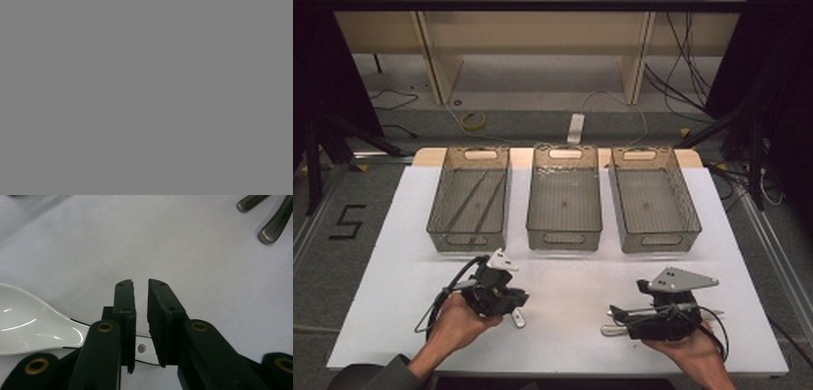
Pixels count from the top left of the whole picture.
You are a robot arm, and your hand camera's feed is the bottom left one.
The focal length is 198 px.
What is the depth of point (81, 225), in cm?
16.5
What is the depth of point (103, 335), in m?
0.063
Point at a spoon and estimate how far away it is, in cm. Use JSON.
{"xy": [9, 321], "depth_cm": 13.3}
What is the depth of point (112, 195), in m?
0.180
